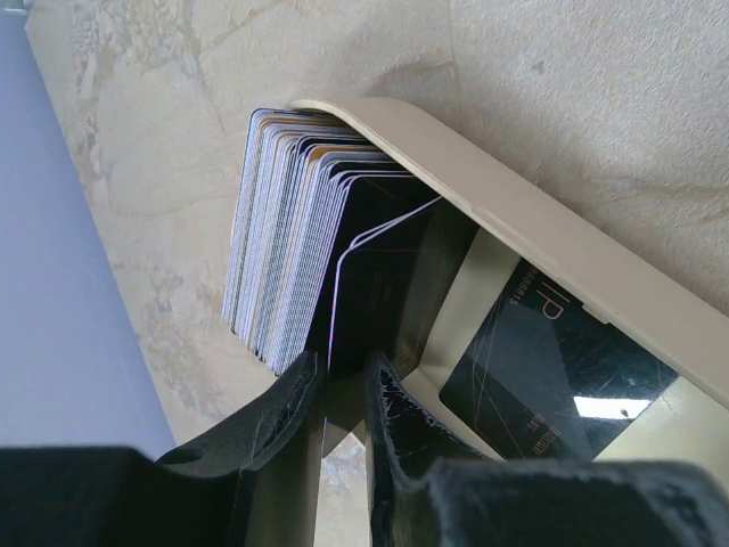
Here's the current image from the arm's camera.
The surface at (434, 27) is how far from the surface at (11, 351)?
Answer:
Best guess: 16.5 inches.
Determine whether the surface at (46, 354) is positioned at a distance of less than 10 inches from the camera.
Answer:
no
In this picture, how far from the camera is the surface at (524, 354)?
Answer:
That's 6.3 inches.
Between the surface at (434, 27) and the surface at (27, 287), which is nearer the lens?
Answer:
The surface at (434, 27) sits closer.
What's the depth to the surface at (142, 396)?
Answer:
I'd estimate 17.9 inches.
